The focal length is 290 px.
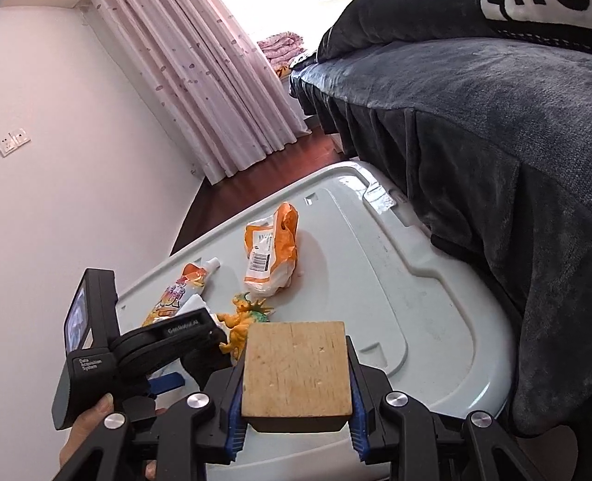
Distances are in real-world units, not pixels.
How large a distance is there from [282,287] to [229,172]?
6.121ft

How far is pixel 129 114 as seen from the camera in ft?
4.64

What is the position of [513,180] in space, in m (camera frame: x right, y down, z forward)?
(0.122, -0.039, 0.125)

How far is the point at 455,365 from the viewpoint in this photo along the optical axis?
0.538 feet

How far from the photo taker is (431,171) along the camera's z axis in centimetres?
22.8

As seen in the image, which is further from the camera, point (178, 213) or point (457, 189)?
point (178, 213)

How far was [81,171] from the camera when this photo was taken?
3.037ft

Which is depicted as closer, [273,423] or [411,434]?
[411,434]

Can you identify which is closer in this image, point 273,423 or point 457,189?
point 273,423

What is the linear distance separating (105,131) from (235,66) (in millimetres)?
932

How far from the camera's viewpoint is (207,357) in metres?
0.23

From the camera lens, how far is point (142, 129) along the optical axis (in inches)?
59.43

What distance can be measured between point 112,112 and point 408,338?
1741mm

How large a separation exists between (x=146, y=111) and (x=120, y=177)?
2.495ft

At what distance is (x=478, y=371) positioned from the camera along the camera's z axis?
0.15 m

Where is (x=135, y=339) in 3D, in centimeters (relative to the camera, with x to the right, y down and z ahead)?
(-10.6, 6.1, 15.7)

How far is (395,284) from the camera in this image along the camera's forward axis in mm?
249
